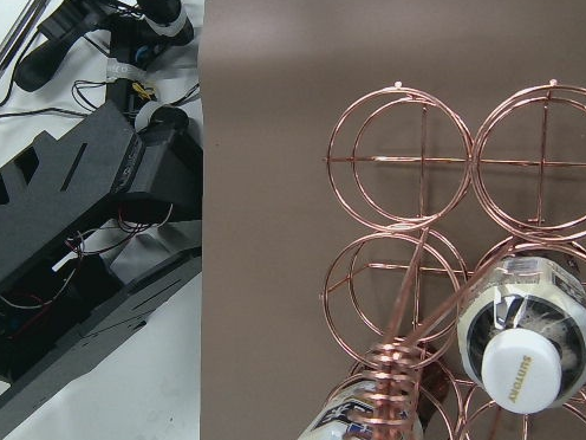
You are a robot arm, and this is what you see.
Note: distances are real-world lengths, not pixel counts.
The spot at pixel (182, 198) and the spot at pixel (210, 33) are 14.9 cm apart.
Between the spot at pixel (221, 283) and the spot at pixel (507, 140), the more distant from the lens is the spot at pixel (221, 283).
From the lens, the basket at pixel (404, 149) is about 44.1 cm away.
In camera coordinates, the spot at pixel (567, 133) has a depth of 40.3 cm.
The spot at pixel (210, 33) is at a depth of 48.6 cm.
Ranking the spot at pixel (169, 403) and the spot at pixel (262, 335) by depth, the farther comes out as the spot at pixel (169, 403).
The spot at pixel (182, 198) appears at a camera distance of 51.2 cm.
